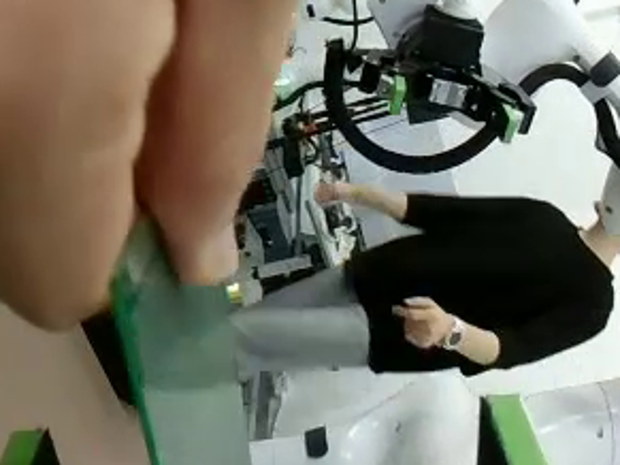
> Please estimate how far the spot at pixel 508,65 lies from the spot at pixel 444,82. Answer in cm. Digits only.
14.3
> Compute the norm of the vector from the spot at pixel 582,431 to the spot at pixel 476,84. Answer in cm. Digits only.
41.5
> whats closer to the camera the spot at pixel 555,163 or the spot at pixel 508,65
spot at pixel 508,65
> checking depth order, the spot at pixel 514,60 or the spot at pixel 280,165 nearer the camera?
spot at pixel 514,60
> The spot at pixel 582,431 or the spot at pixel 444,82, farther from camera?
spot at pixel 582,431
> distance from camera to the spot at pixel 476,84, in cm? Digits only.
65.6
